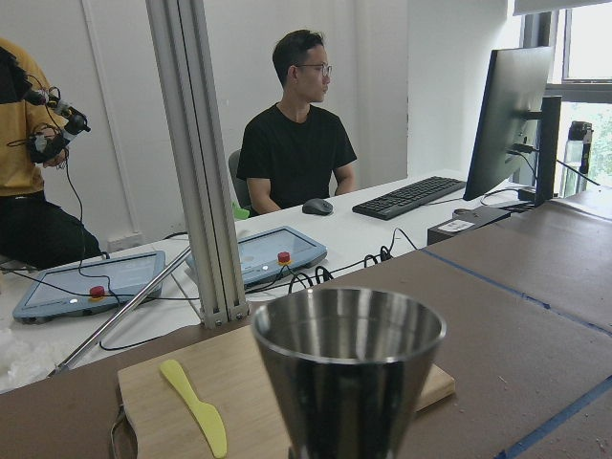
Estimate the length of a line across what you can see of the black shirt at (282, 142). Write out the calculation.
Actual size ≈ 40.2 cm
Endpoints: (251, 120), (330, 176)
Apparent size = √((330 - 251)² + (176 - 120)²) = 97 px
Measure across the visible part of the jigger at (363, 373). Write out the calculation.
Actual size ≈ 8.1 cm
Endpoints: (268, 373), (427, 373)
Apparent size = 427 - 268 = 159 px
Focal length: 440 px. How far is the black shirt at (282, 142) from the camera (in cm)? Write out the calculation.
Depth = focal length × actual size / apparent size = 440 × 40.2 / 97 = 182.4 cm
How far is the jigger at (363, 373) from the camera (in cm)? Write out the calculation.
Depth = focal length × actual size / apparent size = 440 × 8.1 / 159 = 22.4 cm
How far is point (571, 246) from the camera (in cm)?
82.1
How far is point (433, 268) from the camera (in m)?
0.782
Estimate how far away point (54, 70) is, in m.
2.064
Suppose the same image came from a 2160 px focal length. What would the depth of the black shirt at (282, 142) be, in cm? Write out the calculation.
Depth = focal length × actual size / apparent size = 2160 × 40.2 / 97 = 895.2 cm
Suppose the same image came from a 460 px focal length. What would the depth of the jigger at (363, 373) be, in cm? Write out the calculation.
Depth = focal length × actual size / apparent size = 460 × 8.1 / 159 = 23.4 cm
